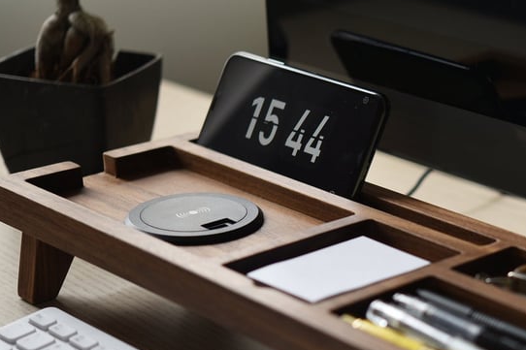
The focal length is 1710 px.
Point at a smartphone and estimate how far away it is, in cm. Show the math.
Location: (295, 122)
Edges: (213, 99), (375, 148)
Size in pixels = sqrt((375 - 213)^2 + (148 - 99)^2) = 169 px
Physical size: about 10.9 cm
Distance from the camera = focal length * physical size / size in pixels = 1710 * 10.9 / 169 = 110.3 cm
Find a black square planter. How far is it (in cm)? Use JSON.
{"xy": [70, 111], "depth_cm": 120.5}
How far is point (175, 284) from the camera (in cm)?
96.0
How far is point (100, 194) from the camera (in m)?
1.088
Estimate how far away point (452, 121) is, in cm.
110.5
